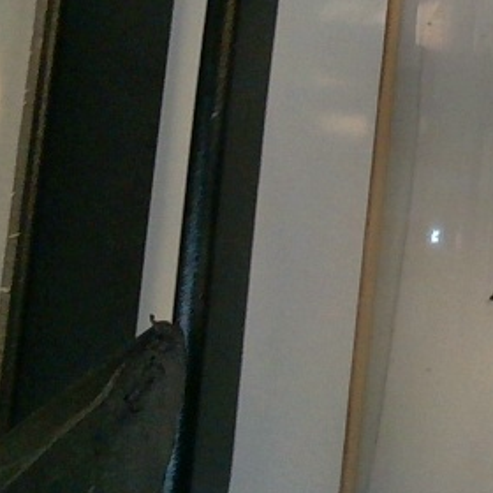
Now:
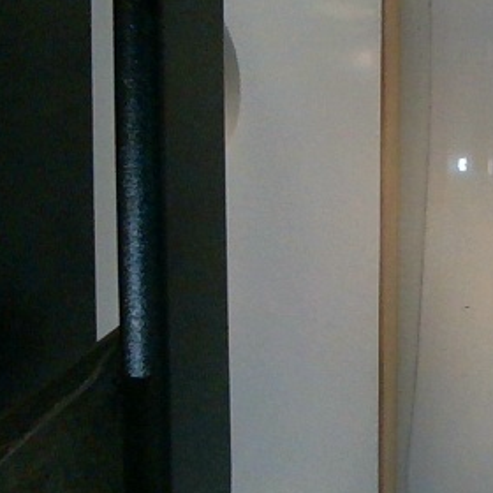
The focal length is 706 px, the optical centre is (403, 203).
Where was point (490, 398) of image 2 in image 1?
[442, 453]
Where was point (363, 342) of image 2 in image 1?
[334, 391]
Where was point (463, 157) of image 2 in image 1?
[436, 231]
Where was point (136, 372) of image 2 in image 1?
on the gripper
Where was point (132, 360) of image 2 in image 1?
on the gripper
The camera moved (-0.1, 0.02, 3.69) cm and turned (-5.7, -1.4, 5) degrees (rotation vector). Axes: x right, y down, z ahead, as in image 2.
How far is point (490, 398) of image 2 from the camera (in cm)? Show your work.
Same point in image 1: (442, 453)
Lens distortion: small
With the camera's turn undone = (442, 453) rotated by (5.7, 1.4, -5) degrees = (476, 372)
Shift in y = 372 - 398 = -26 px
Pixels from centre = 372 - 203 = 169 px
Depth = (focal length * move down - pixels from centre * move ahead) / shift = (706 * 0.02 - 169 * 3.69) / (-26) = (14.12 - 623.61) / (-26) = -609.49 / (-26) = 23.4 cm
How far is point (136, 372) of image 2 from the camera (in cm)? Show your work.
Same point in image 1: it moves with the camera, so can't triangulate
Depth by eye ≈ 8.0 cm
